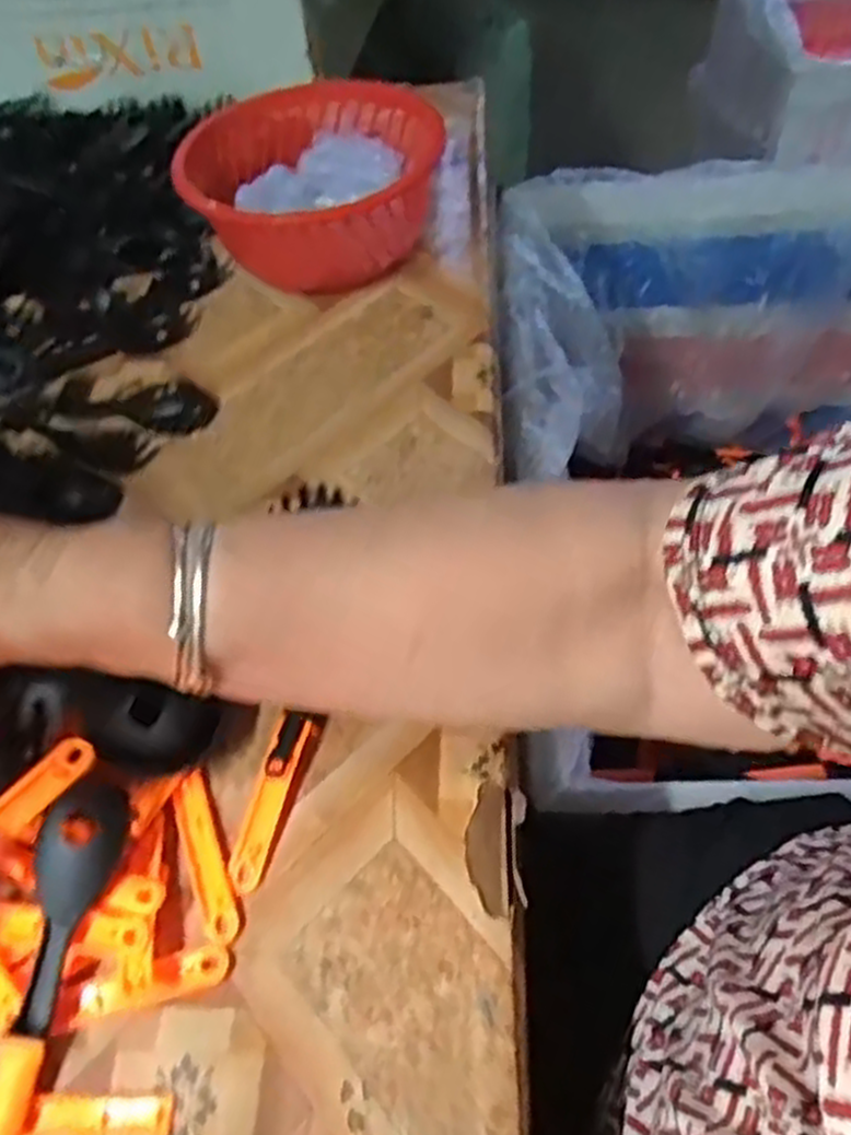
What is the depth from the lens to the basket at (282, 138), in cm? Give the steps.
Edges: (172, 162), (439, 162)
Real span parallel to the image plane ≈ 19.2 cm
Span in pixels = 439 - 172 = 267 px
Focal length ≈ 860 px
Distance from the camera = focal length * real span / span in pixels = 860 * 19.2 / 267 = 61.8 cm
